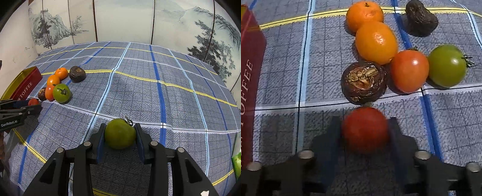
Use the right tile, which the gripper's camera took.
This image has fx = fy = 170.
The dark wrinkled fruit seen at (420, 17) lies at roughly 5.8 inches from the camera.
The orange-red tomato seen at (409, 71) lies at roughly 4.7 inches from the camera.
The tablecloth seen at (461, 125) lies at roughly 5.0 inches from the camera.
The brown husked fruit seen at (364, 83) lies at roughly 4.8 inches from the camera.
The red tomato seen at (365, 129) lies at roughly 4.1 inches from the camera.
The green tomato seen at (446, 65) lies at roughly 4.7 inches from the camera.
